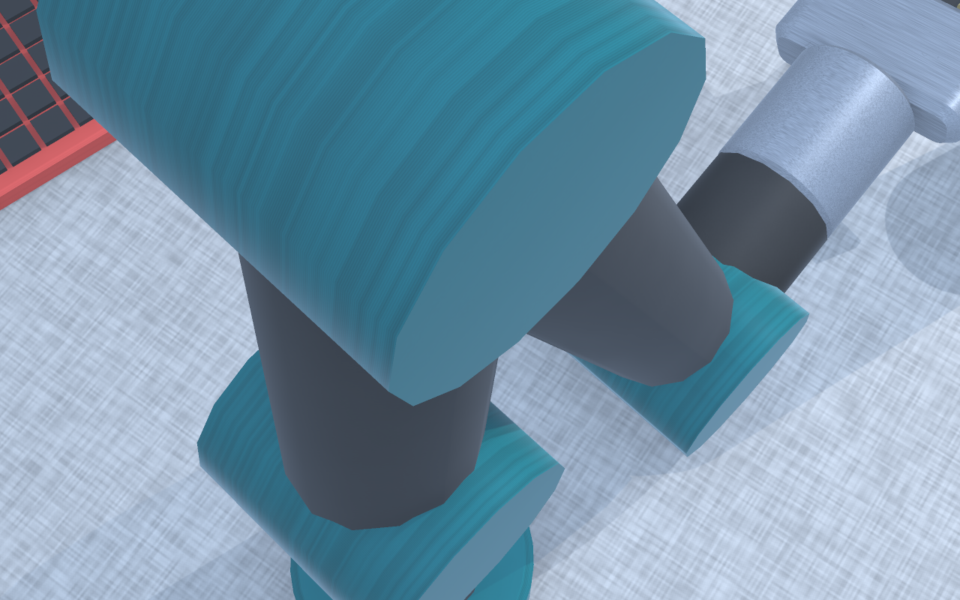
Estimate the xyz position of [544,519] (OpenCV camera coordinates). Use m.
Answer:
(0.029, 0.099, 0.577)

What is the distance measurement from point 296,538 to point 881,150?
0.308 metres

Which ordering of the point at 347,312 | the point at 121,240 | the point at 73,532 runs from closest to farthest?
the point at 347,312
the point at 73,532
the point at 121,240

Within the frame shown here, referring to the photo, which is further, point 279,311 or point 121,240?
point 121,240

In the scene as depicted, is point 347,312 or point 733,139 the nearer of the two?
point 347,312

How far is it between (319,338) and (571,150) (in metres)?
0.083

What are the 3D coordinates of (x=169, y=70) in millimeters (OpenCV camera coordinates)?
(-48, -36, 199)

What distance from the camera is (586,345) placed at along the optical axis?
0.375 meters

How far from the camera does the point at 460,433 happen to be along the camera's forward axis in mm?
321

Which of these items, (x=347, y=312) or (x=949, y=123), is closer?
(x=347, y=312)

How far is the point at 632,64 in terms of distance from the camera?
0.189 metres

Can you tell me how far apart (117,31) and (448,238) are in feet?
0.220

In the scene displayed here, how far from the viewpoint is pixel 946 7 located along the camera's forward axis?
557mm

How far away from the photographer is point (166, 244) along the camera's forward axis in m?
0.632

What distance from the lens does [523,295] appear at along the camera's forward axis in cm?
22.8

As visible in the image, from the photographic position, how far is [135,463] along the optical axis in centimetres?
59.0

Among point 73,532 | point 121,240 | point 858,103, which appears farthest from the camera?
point 121,240

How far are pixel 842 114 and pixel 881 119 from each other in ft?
0.059

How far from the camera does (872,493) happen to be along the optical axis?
579 mm

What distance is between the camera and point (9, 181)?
63.1 cm

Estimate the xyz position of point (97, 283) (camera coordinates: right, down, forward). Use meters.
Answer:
(-0.186, -0.008, 0.625)

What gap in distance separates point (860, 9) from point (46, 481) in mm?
423

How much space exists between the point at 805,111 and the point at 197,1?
387 millimetres
